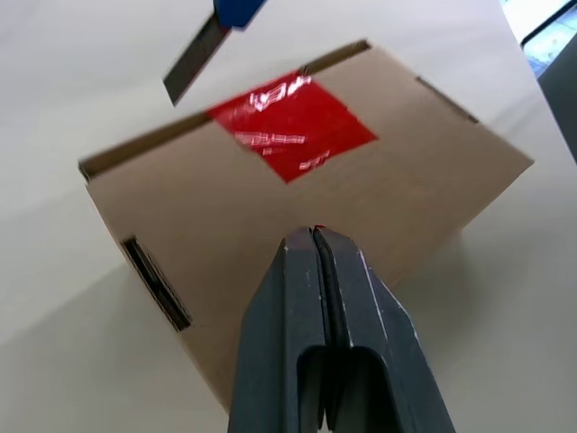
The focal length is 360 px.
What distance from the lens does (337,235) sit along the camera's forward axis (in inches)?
3.32

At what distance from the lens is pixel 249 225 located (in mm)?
113

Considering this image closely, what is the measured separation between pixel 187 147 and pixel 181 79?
0.081ft

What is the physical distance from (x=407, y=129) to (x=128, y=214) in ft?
0.358

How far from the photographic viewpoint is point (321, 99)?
0.148 meters

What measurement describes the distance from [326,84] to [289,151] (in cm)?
4.4

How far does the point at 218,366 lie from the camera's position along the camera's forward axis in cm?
8.9

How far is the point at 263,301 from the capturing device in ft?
0.214

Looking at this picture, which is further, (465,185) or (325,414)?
(465,185)

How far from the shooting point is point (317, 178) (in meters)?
0.126

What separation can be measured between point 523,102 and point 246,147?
0.212m

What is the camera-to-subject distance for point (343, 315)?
0.198ft

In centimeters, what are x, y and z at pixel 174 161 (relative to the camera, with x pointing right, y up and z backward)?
(-4.0, 2.0, -12.5)

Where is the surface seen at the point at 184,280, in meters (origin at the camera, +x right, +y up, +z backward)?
(-0.029, -0.018, -0.101)

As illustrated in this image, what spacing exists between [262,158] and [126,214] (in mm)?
50

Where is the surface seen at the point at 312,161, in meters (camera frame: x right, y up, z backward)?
(0.009, 0.020, -0.129)

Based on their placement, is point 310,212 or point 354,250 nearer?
point 354,250

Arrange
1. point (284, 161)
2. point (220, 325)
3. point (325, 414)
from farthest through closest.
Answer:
point (284, 161) > point (220, 325) > point (325, 414)

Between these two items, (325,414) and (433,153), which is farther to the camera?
(433,153)

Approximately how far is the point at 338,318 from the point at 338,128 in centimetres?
9.6

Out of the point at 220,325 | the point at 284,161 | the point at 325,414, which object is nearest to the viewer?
the point at 325,414

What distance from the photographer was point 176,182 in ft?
0.394

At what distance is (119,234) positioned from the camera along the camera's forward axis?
4.30 inches
